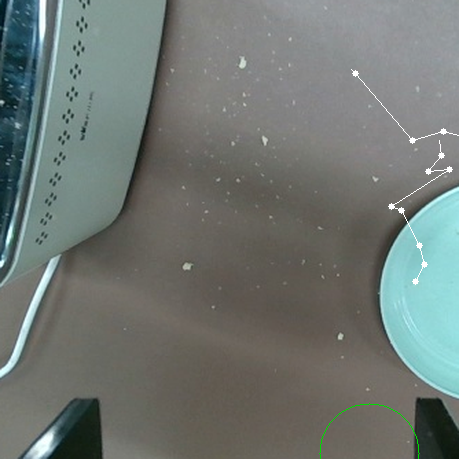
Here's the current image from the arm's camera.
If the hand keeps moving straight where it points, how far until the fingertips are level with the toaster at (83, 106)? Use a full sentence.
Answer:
Along the gripper's pointing direction, the toaster at (83, 106) lies ahead of the fingertips by 169 mm.
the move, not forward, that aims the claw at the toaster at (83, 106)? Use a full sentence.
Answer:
To point right at the toaster at (83, 106), I need to shift 118 mm to the left and 110 mm up.
